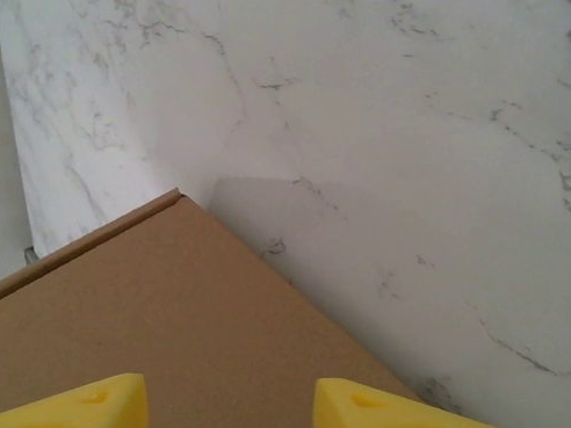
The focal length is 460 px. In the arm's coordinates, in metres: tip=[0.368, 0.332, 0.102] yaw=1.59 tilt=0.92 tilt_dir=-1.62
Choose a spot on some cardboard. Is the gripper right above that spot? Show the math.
Cardboard: at (160, 296)
Where the gripper would land: (455, 274)
Offset right in the picture ≈ -0.074 m
Offset up in the picture ≈ -0.020 m
Picture right, in the arm's axes = (cos(yaw), sin(yaw)) = (cos(1.59), sin(1.59)) = (-0.019, 1.000)
Picture up, in the arm's axes = (-sin(yaw), cos(yaw)) = (-1.000, -0.019)
Move = offset right × picture right + offset up × picture up = -0.074 × (-0.019, 1.000) + (-0.020) × (-1.000, -0.019) = (0.021, -0.074) m
New position = tip + move = (0.368, 0.332) + (0.021, -0.074) = (0.389, 0.258) m
Length of the move = √(0.021² + (-0.074)²) = 0.077 m
Lined up (within 0.02 m)? 0.077 ≥ 0.02, so no
